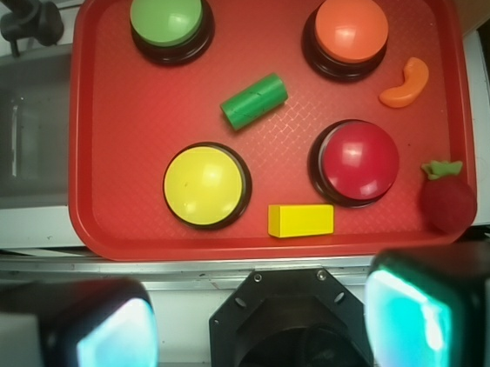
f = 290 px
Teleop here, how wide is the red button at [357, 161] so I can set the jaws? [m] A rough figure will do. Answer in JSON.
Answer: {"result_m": 0.07}
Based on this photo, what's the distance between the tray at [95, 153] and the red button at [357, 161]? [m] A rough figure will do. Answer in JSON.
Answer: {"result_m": 0.26}
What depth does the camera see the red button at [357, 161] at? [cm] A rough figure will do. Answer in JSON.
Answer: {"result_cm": 25}
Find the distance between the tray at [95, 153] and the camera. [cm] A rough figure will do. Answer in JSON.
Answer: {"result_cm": 29}
